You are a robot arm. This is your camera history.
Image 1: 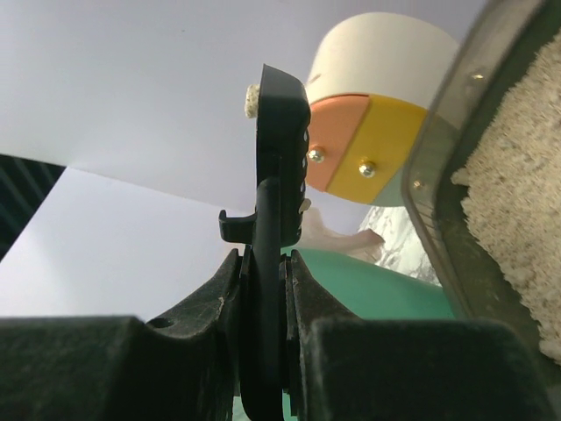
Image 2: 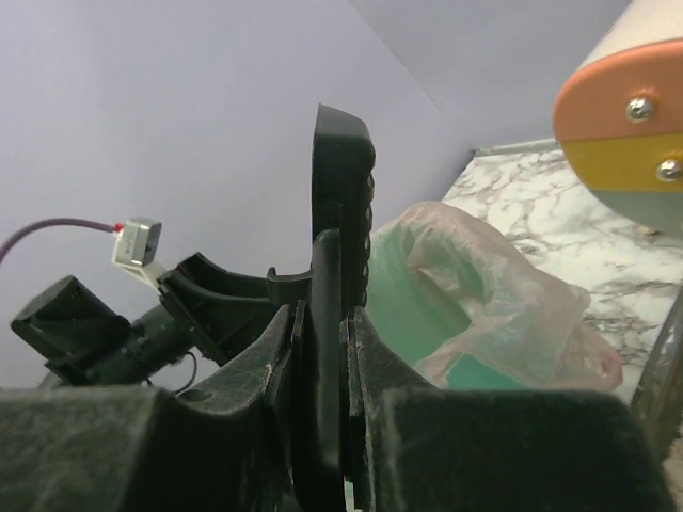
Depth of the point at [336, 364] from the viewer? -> 11.3 centimeters
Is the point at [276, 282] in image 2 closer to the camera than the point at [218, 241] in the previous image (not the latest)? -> yep
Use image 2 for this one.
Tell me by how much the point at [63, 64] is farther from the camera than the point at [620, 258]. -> 13.2 centimeters
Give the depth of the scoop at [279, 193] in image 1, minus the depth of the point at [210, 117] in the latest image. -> -58.6 centimeters
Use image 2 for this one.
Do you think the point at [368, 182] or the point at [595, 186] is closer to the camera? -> the point at [368, 182]
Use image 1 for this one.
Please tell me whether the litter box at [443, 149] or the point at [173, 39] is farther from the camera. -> the point at [173, 39]
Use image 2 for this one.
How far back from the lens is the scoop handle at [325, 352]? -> 11.5 centimeters
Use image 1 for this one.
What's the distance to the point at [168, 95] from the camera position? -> 73.4 centimeters
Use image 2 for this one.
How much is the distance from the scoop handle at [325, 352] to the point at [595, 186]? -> 47.4 centimeters
